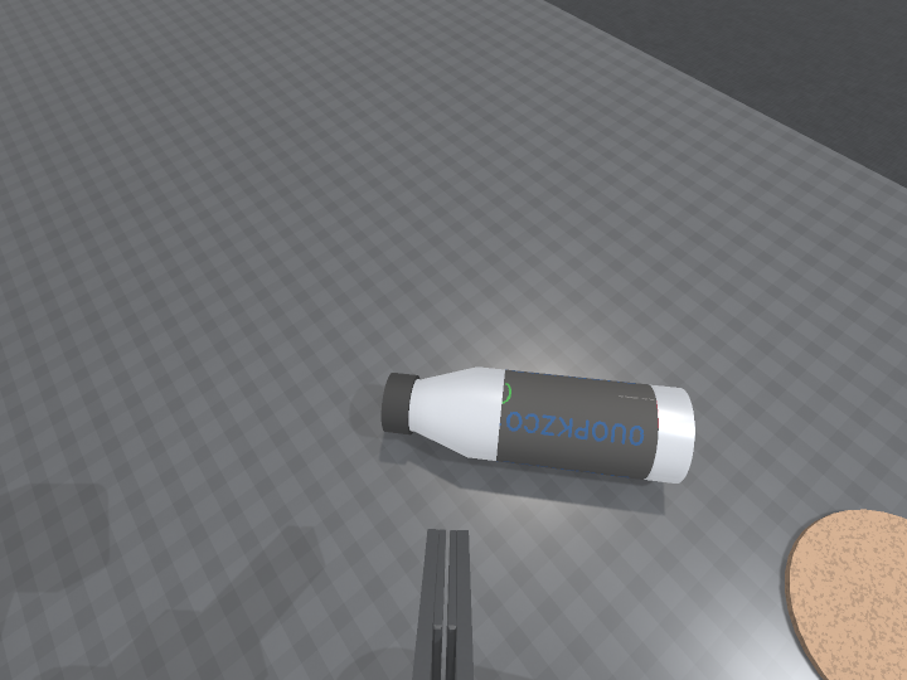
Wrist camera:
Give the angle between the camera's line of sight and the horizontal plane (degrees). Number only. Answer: 59
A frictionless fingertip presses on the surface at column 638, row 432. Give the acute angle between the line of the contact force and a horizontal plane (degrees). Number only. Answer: 66
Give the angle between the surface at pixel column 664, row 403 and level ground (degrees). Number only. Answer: 15
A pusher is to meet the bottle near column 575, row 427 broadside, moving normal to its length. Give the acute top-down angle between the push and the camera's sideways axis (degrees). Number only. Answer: 77
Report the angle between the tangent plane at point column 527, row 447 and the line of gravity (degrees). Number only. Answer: 31
